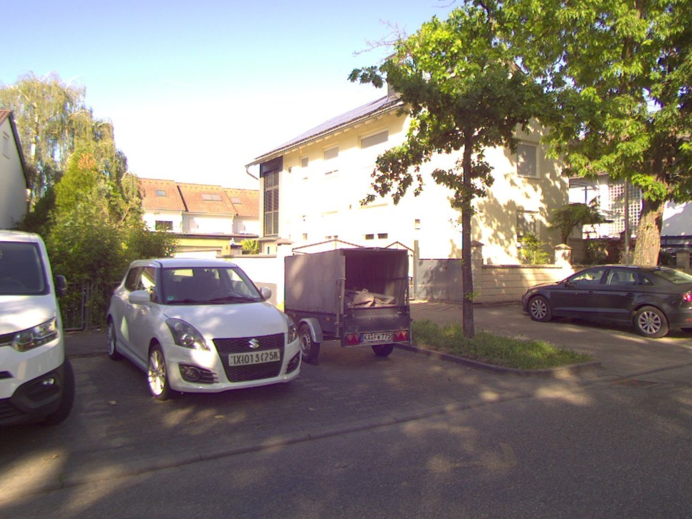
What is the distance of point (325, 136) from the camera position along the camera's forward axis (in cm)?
2197

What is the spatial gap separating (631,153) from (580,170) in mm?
2051

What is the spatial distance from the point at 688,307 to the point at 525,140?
12232 mm

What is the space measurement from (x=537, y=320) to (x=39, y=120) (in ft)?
98.5

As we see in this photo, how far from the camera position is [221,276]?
7.66 meters

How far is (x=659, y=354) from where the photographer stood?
862cm

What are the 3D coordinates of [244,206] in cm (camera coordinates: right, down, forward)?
(-1153, -574, 5795)

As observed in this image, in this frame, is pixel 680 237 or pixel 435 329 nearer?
pixel 435 329

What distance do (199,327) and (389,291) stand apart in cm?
333

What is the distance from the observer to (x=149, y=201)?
49594 mm

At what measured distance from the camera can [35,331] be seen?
4500mm

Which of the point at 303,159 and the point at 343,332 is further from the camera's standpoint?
the point at 303,159

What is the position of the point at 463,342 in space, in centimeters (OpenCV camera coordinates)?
(189, 129, 856)

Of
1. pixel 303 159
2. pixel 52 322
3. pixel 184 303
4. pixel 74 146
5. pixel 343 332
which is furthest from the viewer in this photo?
pixel 74 146

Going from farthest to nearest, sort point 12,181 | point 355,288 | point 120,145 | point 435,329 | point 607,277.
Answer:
point 120,145 → point 12,181 → point 607,277 → point 435,329 → point 355,288

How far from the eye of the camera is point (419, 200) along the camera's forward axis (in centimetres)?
1802

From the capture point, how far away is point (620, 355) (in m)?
8.46

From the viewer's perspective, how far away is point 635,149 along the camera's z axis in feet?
44.3

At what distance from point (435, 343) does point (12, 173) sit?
2664 cm

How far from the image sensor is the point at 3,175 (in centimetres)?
2460

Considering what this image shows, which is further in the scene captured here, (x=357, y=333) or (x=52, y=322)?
(x=357, y=333)

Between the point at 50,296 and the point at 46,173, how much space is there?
27831mm

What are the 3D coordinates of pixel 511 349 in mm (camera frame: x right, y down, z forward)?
(2467, 1291, 7949)
